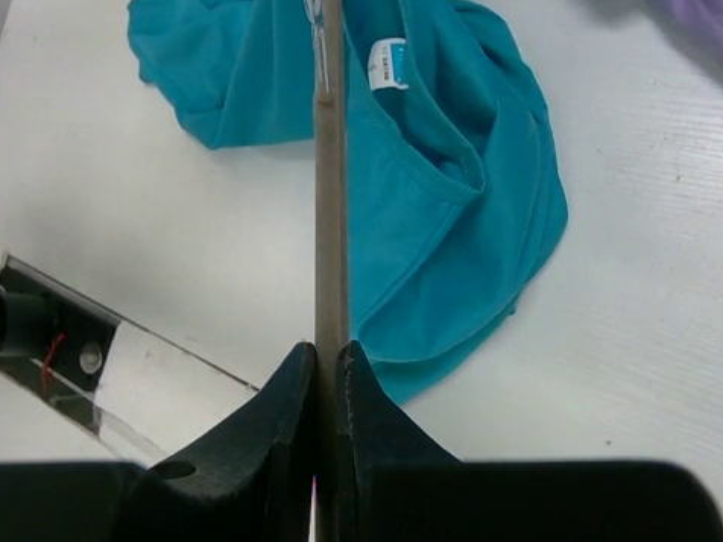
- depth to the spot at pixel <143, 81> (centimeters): 60.1
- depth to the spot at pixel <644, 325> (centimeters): 37.0
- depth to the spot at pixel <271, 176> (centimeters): 51.5
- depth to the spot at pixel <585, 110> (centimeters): 40.1
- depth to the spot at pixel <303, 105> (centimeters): 44.3
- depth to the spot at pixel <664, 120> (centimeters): 37.8
